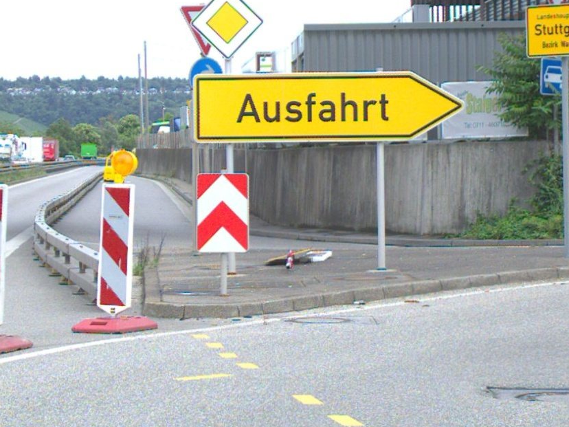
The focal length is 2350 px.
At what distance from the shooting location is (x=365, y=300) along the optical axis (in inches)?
917

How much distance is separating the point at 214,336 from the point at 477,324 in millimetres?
2964

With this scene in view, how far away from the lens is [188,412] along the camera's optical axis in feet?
46.0

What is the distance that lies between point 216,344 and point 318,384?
3.02m

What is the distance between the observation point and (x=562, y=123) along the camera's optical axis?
131ft

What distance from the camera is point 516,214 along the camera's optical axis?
1598 inches

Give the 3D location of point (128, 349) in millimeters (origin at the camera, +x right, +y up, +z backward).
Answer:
(-1204, -1047, -18194)

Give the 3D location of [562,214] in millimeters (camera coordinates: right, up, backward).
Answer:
(4686, -10, -40119)

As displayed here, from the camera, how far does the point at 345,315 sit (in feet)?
73.8

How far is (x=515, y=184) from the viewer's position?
40.7 m

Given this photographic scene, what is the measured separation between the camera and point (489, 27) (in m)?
52.9

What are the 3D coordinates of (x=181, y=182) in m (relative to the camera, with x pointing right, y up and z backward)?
(-0.87, 0.26, -20.00)

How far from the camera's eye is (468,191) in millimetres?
41501

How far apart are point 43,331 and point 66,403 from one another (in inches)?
230

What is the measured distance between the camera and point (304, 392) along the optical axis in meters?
15.2

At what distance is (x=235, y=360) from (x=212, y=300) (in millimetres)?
5043
